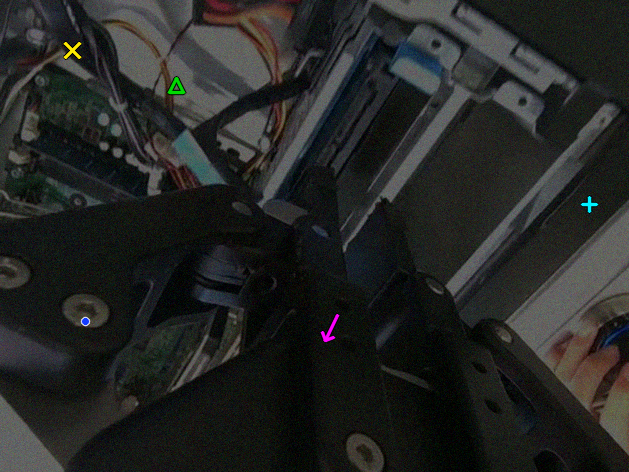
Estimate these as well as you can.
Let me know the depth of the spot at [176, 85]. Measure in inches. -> About 12.7 inches.
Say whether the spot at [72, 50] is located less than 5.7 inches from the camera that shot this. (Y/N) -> N
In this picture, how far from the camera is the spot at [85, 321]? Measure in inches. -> I'd estimate 2.6 inches.
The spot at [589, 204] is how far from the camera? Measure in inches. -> Maybe 6.5 inches.
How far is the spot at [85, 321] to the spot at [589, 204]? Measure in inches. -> Straight line: 6.3 inches.
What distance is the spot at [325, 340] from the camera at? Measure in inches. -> That's 3.1 inches.
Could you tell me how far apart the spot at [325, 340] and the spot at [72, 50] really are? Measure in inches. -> Just about 8.0 inches.
